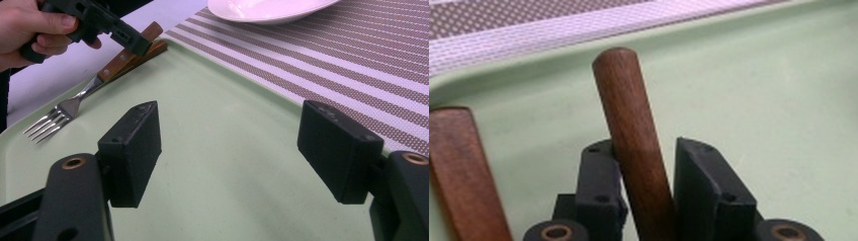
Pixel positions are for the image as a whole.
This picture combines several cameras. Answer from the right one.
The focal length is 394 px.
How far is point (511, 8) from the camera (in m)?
0.139
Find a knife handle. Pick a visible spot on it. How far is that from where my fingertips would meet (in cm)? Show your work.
Where the fingertips would meet: at (641, 175), depth ≈ 11.2 cm
Knife handle: at (457, 176), depth ≈ 10.3 cm
Forward = object depth − fingertip depth = 10.3 − 11.2 = -0.9 cm
Right of the fingertips ≈ -4.9 cm
Down from the fingertips ≈ 0.0 cm
Straight-line distance = √(forward² + right² + down²) = √((-0.9)² + (-4.9)² + 0.0²) = 5.0 cm
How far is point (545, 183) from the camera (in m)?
0.127
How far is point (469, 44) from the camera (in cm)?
12.8
